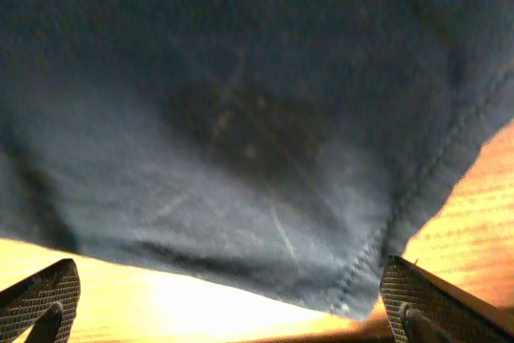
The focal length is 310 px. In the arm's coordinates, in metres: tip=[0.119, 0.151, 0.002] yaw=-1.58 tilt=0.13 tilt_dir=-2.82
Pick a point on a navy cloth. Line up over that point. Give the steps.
Navy cloth: at (227, 142)
Going straight down, the gripper lands at: (225, 252)
Gap right in the picture ≈ 0.001 m
Gap up in the picture ≈ 0.042 m
Picture right, in the arm's axes = (cos(yaw), sin(yaw)) = (cos(-1.58), sin(-1.58)) = (-0.009, -1.000)
Picture up, in the arm's axes = (-sin(yaw), cos(yaw)) = (1.000, -0.009)
Move = gap right × picture right + gap up × picture up = 0.001 × (-0.009, -1.000) + 0.042 × (1.000, -0.009) = (0.042, -0.001) m
Target = tip + move = (0.119, 0.151) + (0.042, -0.001) = (0.161, 0.150) m
Length of the move = √(0.042² + (-0.001)²) = 0.042 m
Already lined up (within 0.02 m)? 0.042 ≥ 0.02, so no
